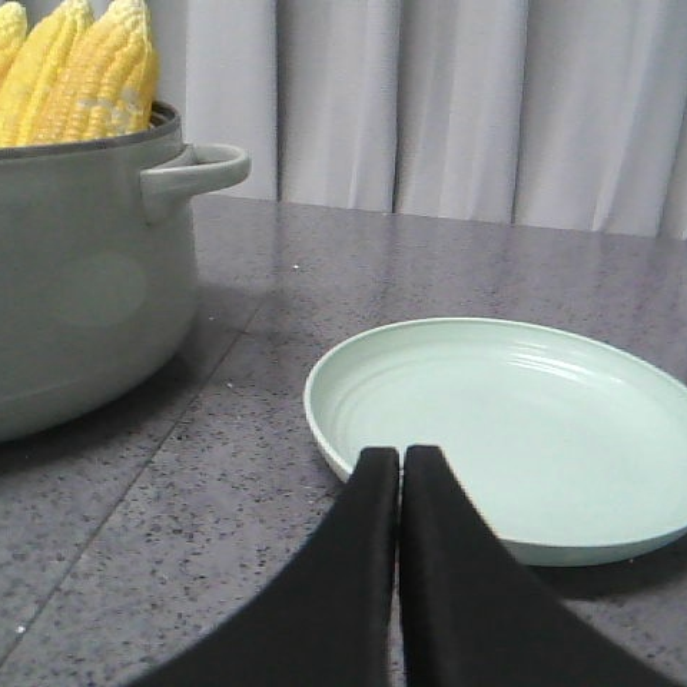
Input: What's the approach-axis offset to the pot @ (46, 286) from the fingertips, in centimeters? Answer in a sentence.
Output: Projected onto the approach axis, the distance from the fingertips to the pot @ (46, 286) comes to 17.2cm.
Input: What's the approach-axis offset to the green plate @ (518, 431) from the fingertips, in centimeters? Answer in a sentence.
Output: Projected onto the approach axis, the distance from the fingertips to the green plate @ (518, 431) comes to 21.1cm.
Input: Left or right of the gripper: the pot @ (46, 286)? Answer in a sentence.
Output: To line up with the pot @ (46, 286), the gripper must shift left.
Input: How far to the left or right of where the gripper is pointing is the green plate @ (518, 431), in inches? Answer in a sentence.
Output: The side offset from the fingertips to the green plate @ (518, 431) works out to 2.4in to the right.
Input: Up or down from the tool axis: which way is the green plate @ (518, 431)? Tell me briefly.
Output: Go down.
